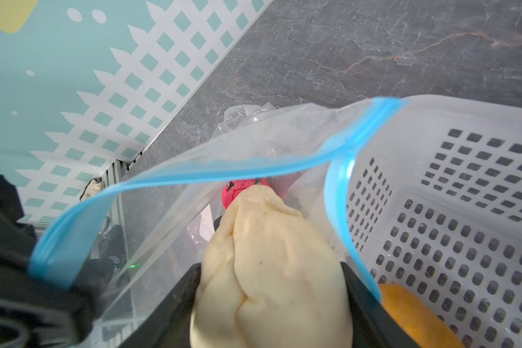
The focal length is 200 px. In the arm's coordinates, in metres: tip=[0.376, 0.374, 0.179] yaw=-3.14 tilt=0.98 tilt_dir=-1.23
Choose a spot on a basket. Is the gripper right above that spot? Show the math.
Basket: pixel (449, 208)
Going straight down, the gripper lands at: (268, 277)
Offset right in the picture ≈ 0.123 m
Offset up in the picture ≈ 0.051 m
Picture right, in the arm's axes = (cos(yaw), sin(yaw)) = (cos(-3.14), sin(-3.14)) = (-1.000, -0.002)
Picture up, in the arm's axes = (-sin(yaw), cos(yaw)) = (0.002, -1.000)
Move = offset right · picture right + offset up · picture up = 0.123 · (-1.000, -0.002) + 0.051 · (0.002, -1.000) = (-0.123, -0.051) m
Goal = tip + move = (0.376, 0.374) + (-0.123, -0.051) = (0.253, 0.323) m
Length of the move = √((-0.123)² + (-0.051)²) = 0.133 m
Lined up (within 0.02 m)? 0.133 ≥ 0.02, so no
